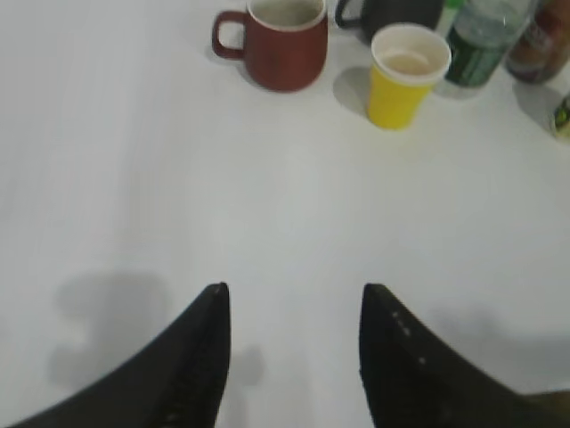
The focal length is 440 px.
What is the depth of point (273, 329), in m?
0.336
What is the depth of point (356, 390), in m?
0.315
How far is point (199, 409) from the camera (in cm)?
8.8
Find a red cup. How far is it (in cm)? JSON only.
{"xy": [286, 35], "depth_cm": 40.6}
